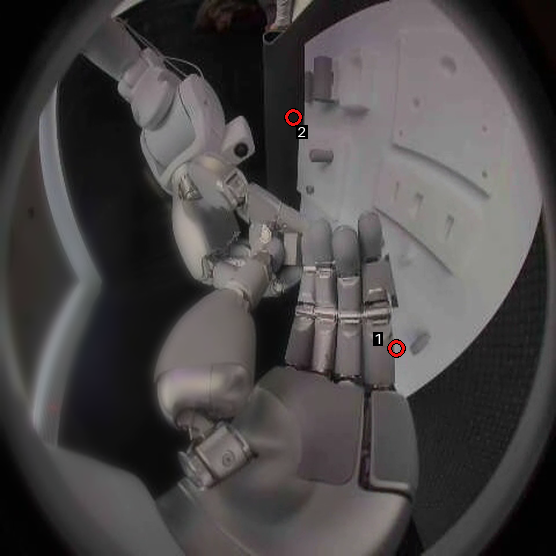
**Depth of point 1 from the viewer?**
18.0 cm

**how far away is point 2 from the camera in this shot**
30.8 cm

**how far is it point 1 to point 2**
43.5 cm

